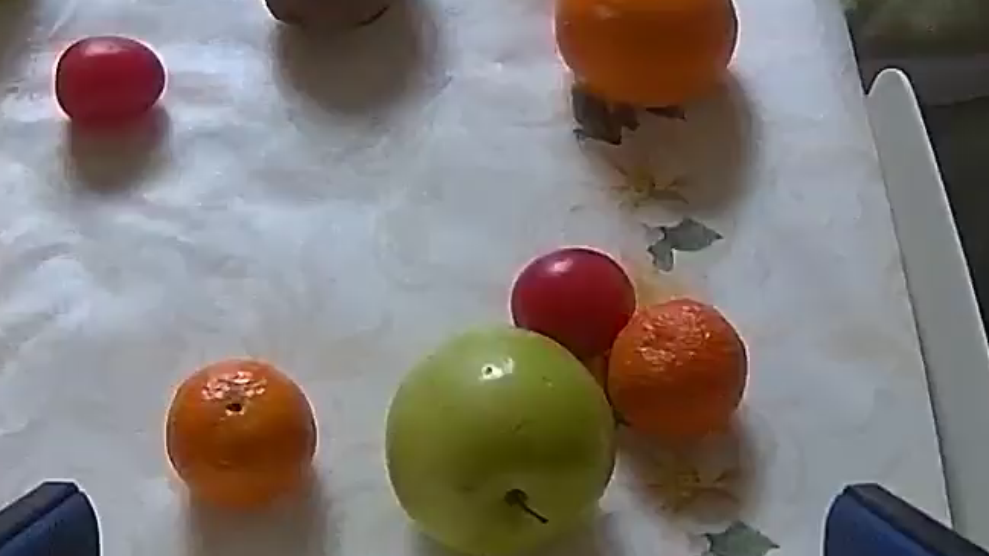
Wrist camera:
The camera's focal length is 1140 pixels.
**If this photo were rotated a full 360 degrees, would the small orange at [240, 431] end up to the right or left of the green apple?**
Left

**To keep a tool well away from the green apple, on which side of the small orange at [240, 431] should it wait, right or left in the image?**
Left

